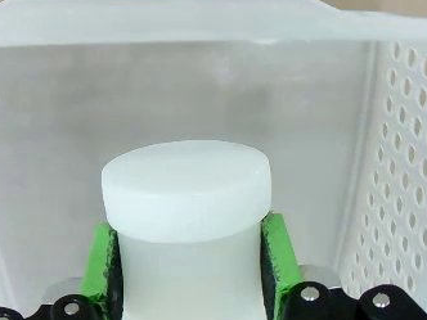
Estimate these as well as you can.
<question>What's the range from the camera to the held flask at (x=187, y=241)? Measure in metres.</question>
<answer>0.127 m</answer>
<question>What's the range from the camera to the point at (x=306, y=32)? Measure in metres.</question>
<answer>0.109 m</answer>
<question>What's the range from the camera to the point at (x=211, y=81)? Measure in metres.</question>
<answer>0.191 m</answer>
<question>What's the range from the camera to the point at (x=75, y=297)? Measure in metres.</question>
<answer>0.110 m</answer>
<question>What's the range from the camera to the point at (x=377, y=271)? Measure in metres.</question>
<answer>0.207 m</answer>
<question>What's the range from the camera to the point at (x=297, y=160)? Measure in metres.</question>
<answer>0.212 m</answer>
<question>Estimate the camera's range to the point at (x=228, y=221). Measure in metres.</question>
<answer>0.129 m</answer>
